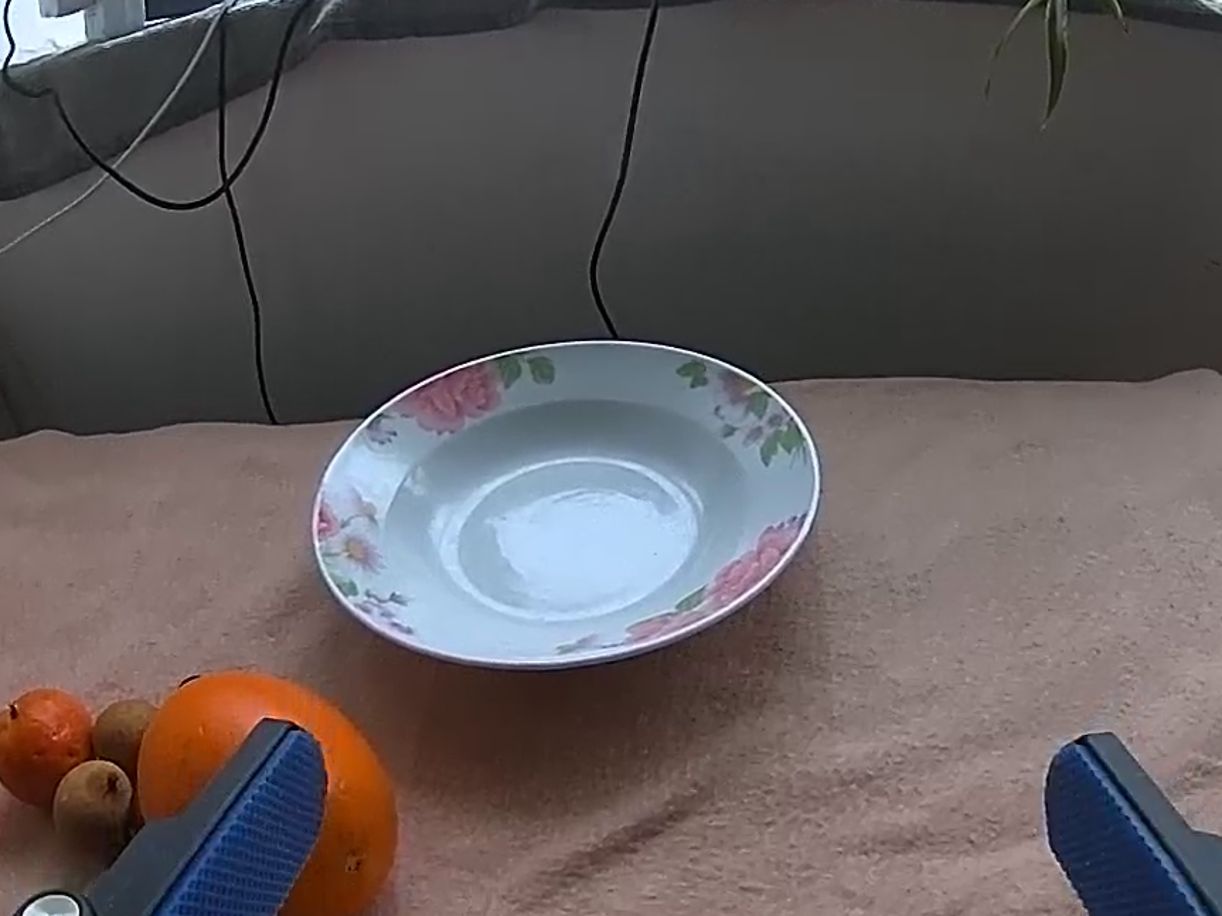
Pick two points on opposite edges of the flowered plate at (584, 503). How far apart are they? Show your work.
Real size ~ 17.5 cm
Edge pixels: (315, 543), (817, 467)
Size in pixels = sqrt((817 - 315)**2 + (543 - 467)**2) = 508 px
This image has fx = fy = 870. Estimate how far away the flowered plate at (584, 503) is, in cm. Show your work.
Depth = focal length * real size / size in pixels = 870 * 17.5 / 508 = 30.0 cm
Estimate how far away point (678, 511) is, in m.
0.32
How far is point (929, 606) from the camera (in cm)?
28.8
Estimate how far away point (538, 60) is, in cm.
42.9
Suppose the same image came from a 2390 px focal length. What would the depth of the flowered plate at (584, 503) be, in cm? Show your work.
Depth = focal length * real size / size in pixels = 2390 * 17.5 / 508 = 82.3 cm
